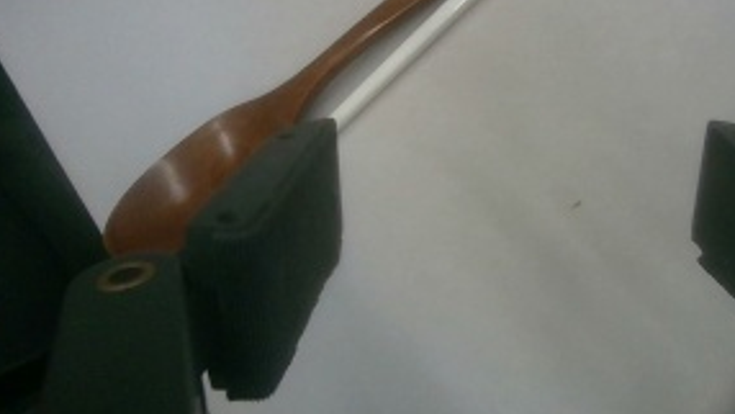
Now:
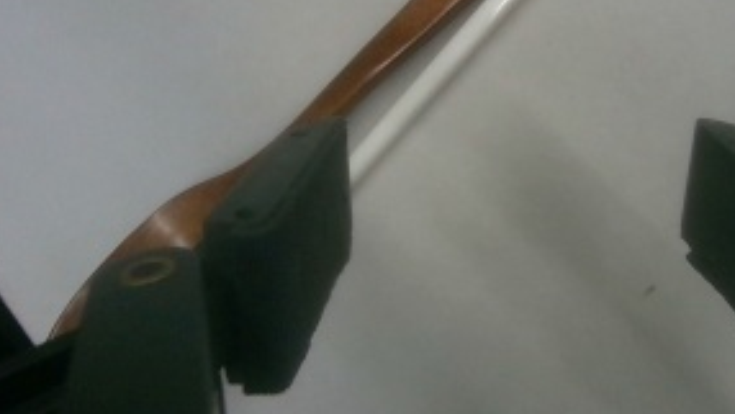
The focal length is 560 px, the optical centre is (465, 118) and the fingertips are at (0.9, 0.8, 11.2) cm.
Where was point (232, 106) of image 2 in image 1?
[265, 51]
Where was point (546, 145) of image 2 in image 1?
[504, 93]
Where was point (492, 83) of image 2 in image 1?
[465, 45]
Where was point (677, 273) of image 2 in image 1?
[599, 194]
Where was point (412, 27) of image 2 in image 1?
out of view
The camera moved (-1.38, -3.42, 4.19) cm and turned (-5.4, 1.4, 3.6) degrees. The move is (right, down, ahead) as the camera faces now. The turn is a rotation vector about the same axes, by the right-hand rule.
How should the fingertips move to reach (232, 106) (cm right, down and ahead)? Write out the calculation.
Same point in image 1: (265, 51)
Lens distortion: small
With the camera's turn undone = (265, 51) rotated by (5.4, -1.4, -3.6) degrees = (241, 9)
Disparity in y = 9 - 106 = -97 px
Pixels from centre = 9 - 118 = -109 px
Depth = (focal length * move down - pixels from centre * move ahead) / disparity = (560 * (-3.42) - (-109) * 4.19) / (-97) = (-1915.2 - (-456.71)) / (-97) = -1458.49 / (-97) = 15.0 cm
Right of the camera = (x - centre x) * depth / focal length = (232 - 465) * 15.0 / 560 = -6.2 cm
Down from the camera = (y - centre y) * depth / focal length = (106 - 118) * 15.0 / 560 = -0.3 cm
Offset = (right, down, depth) - fingertips = (-6.2, -0.3, 15.0) - (0.9, 0.8, 11.2) = (-7.1, -1.1, 3.8) cm
If I closed now, would that point be between the fingertips? no
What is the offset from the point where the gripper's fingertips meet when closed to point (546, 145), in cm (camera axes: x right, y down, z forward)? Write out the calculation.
Same point in image 1: (504, 93)
Lens distortion: small
With the camera's turn undone = (504, 93) rotated by (5.4, -1.4, -3.6) degrees = (487, 38)
Disparity in y = 38 - 145 = -107 px
Pixels from centre = 38 - 118 = -80 px
Depth = (focal length * move down - pixels from centre * move ahead) / disparity = (560 * (-3.42) - (-80) * 4.19) / (-107) = (-1915.2 - (-335.2)) / (-107) = -1580 / (-107) = 14.8 cm
Right of the camera = (x - centre x) * depth / focal length = (546 - 465) * 14.8 / 560 = 2.1 cm
Down from the camera = (y - centre y) * depth / focal length = (145 - 118) * 14.8 / 560 = 0.7 cm
Offset = (right, down, depth) - fingertips = (2.1, 0.7, 14.8) - (0.9, 0.8, 11.2) = (1.2, -0.1, 3.6) cm
If I closed now, would that point be between the fingertips? no
